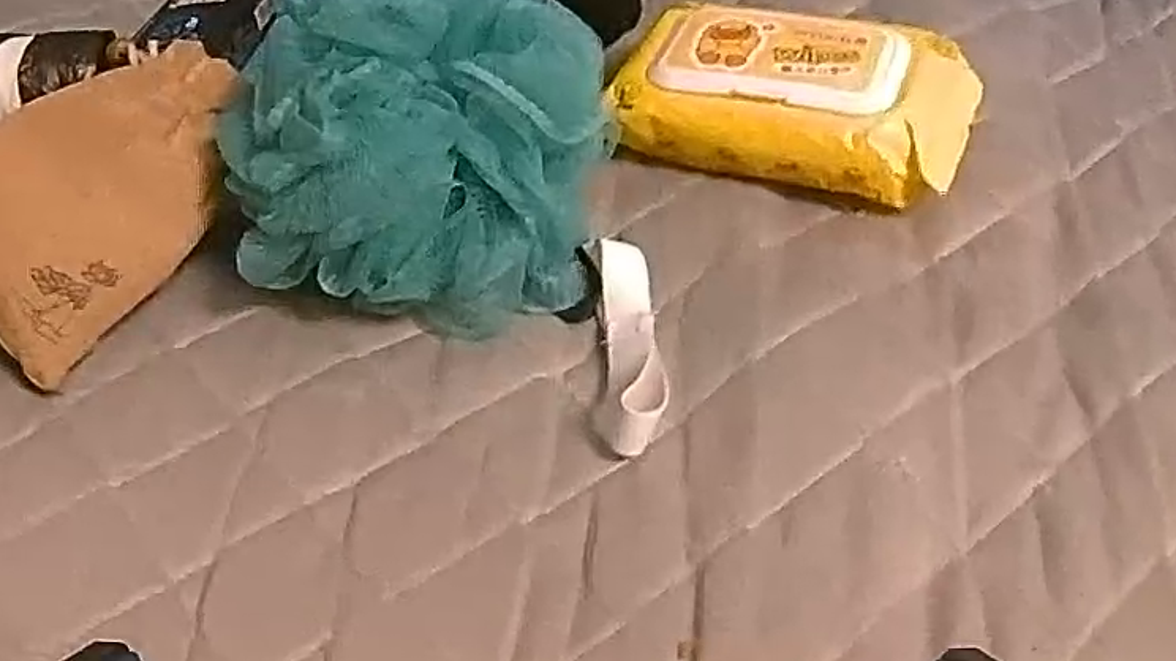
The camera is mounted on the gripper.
Along the camera's viewing axis, the tan cloth pouch at (x=78, y=204) is 14.7 in out.
The yellow wipes pack at (x=833, y=103) has a depth from the camera of 16.2 in.
Relative to the camera, the white strap at (x=639, y=389) sits at a depth of 14.4 in.
The distance of the tan cloth pouch at (x=78, y=204) from the yellow wipes pack at (x=833, y=103) is about 10.5 in.
